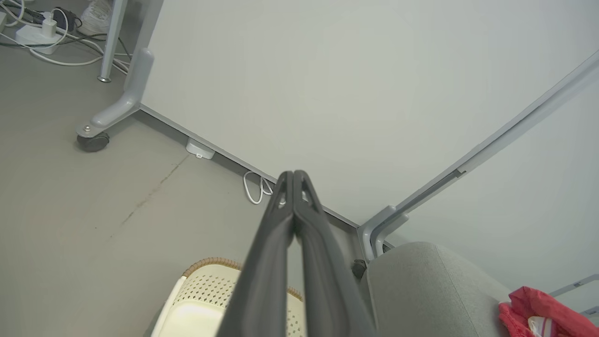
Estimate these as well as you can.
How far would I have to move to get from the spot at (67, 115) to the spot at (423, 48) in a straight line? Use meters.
~0.975 meters

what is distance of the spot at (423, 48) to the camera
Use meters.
~0.581 meters

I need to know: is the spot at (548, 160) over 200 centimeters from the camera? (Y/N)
N

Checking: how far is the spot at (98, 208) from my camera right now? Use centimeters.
~49.8 centimeters

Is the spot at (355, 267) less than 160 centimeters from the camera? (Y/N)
Y

